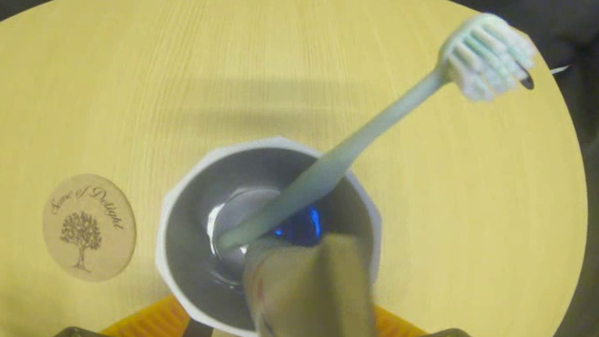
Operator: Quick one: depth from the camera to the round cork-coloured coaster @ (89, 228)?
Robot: 15.1 centimeters
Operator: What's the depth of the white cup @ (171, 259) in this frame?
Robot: 7.9 centimeters
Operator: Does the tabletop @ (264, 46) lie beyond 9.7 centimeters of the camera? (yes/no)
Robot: Yes
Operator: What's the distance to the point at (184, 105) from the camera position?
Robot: 19.0 centimeters
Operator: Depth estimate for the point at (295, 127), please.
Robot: 19.8 centimeters
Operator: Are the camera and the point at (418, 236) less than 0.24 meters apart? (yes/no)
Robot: Yes
